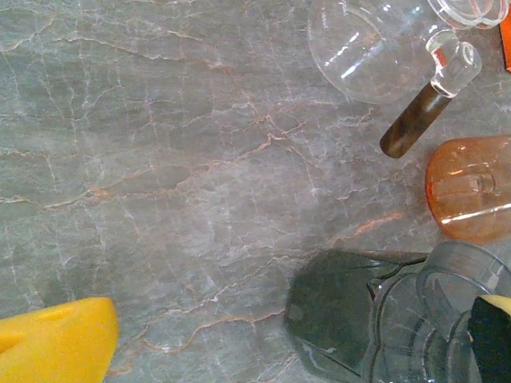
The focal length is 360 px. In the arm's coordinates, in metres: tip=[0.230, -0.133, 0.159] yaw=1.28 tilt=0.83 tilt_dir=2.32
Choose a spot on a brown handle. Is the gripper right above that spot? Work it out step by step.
Brown handle: at (430, 104)
Going straight down, the gripper lands at: (178, 288)
Error right in the picture: about 0.145 m
Error up in the picture: about 0.121 m
Picture right, in the arm's axes = (cos(yaw), sin(yaw)) = (cos(1.28), sin(1.28)) = (0.287, 0.958)
Picture up, in the arm's axes = (-sin(yaw), cos(yaw)) = (-0.958, 0.287)
Move = error right * picture right + error up * picture up = 0.145 * (0.287, 0.958) + 0.121 * (-0.958, 0.287) = (-0.074, 0.174) m
Target = tip + move = (0.230, -0.133) + (-0.074, 0.174) = (0.156, 0.041) m
Distance to move = sqrt((-0.074)^2 + 0.174^2) = 0.189 m
Lined up (within 0.02 m)? 0.189 >= 0.02, so no
